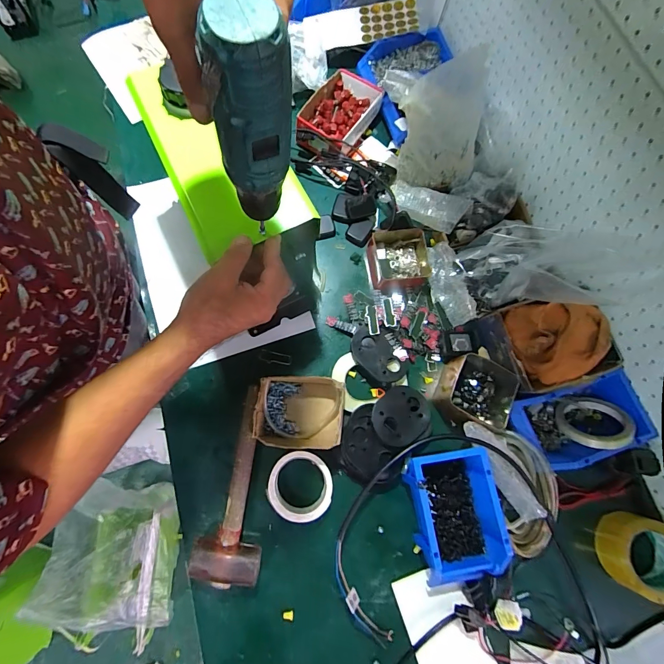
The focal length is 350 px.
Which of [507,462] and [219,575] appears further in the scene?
[507,462]

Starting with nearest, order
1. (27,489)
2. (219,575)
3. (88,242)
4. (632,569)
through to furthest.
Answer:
(27,489) < (88,242) < (219,575) < (632,569)

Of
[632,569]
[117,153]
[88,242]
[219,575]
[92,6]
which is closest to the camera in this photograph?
[88,242]

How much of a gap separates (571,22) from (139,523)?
1.356 metres

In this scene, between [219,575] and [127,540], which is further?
[127,540]

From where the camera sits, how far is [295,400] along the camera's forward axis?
60.5 cm

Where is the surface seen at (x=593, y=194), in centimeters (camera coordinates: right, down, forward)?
(40.5, -21.8, 56.4)

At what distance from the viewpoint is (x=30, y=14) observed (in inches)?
59.53

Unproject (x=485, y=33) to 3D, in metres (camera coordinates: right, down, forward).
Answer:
(0.296, -0.581, 0.663)

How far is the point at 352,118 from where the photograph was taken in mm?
723

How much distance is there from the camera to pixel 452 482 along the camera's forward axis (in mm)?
585

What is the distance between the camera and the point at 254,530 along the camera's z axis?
0.585 meters

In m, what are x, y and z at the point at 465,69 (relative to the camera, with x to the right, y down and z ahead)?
(0.201, -0.399, 0.520)

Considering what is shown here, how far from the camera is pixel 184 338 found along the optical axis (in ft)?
1.066

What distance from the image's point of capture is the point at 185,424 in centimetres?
58.4

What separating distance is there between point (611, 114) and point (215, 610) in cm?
91.2

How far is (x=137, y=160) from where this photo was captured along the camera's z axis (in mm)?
678

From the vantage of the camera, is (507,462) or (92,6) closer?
(507,462)

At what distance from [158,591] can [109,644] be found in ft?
0.765

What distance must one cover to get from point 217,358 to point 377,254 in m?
0.357

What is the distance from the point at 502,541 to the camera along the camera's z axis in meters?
0.535

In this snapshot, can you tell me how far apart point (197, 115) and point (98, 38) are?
0.828 meters

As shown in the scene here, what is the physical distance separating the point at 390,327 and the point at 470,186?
0.283 meters
